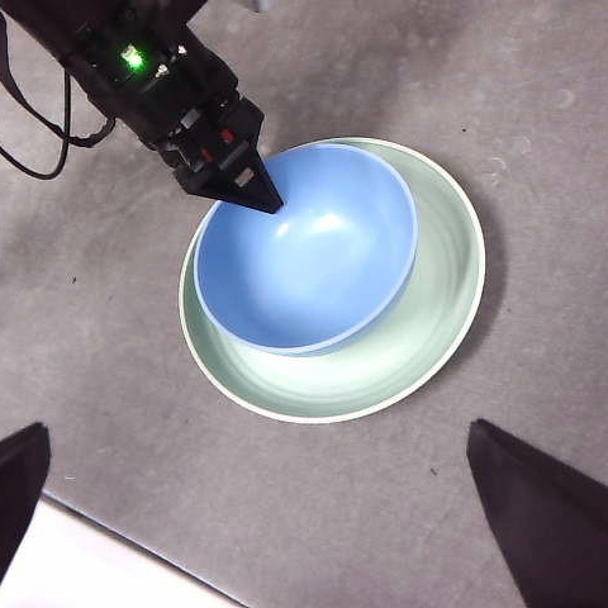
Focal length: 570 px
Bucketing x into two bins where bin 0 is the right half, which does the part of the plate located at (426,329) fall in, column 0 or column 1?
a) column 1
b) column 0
b
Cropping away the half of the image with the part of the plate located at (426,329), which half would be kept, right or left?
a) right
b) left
b
